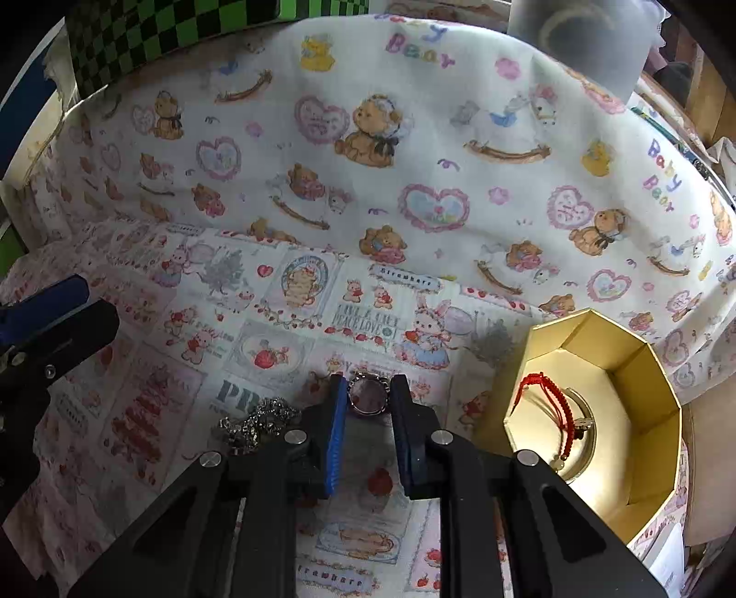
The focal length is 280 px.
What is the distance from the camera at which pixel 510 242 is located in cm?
13.9

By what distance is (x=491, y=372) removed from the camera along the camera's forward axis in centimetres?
14.3

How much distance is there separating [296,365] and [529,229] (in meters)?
0.141

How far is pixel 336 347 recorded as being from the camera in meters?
0.143

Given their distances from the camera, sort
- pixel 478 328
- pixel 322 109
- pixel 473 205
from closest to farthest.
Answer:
pixel 322 109 → pixel 473 205 → pixel 478 328

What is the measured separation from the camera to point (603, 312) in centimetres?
15.5

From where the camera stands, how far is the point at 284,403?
0.124 meters

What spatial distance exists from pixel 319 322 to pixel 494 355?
0.100 m

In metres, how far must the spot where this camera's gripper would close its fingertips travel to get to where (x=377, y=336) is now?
0.030

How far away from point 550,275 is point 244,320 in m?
0.184

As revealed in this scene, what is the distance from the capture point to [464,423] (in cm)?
12.5

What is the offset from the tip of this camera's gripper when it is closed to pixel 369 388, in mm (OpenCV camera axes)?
(0, 1, 2)

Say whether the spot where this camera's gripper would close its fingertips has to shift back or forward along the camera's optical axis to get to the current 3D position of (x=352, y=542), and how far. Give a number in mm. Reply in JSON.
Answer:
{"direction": "back", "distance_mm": 41}

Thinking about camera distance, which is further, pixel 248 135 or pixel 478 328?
pixel 478 328

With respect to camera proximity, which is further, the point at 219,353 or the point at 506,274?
the point at 506,274

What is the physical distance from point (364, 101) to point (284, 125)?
0.043 meters

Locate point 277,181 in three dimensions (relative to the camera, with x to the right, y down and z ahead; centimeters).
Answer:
(-5.3, -7.5, 14.6)

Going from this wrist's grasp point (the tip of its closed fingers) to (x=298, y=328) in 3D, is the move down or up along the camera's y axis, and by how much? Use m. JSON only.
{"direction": "up", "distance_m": 0.027}

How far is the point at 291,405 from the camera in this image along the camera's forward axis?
0.124m

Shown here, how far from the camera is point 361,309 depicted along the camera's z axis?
156mm

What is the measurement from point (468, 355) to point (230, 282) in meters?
0.148

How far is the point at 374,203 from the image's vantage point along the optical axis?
0.143 meters

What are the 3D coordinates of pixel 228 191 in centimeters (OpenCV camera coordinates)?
(-9.2, -7.8, 15.8)

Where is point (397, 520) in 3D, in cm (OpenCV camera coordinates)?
(1.3, 9.0, 9.6)

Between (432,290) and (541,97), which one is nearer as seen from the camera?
(541,97)

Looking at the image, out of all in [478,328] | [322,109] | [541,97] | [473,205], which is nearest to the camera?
[541,97]

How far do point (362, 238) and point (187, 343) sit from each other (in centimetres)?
12.0
